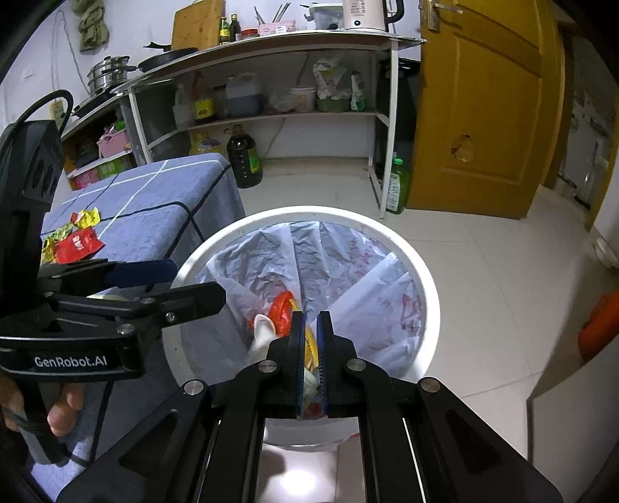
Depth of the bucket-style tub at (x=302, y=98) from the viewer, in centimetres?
86.1 cm.
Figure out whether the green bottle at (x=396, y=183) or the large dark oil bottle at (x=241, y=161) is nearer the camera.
The green bottle.
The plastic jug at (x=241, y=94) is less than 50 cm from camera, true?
No.
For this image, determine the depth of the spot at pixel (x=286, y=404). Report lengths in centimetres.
6.5 cm.
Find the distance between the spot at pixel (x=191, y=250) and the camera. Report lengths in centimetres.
28.1 cm.
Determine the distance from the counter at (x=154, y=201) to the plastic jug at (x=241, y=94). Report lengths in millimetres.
865 mm.
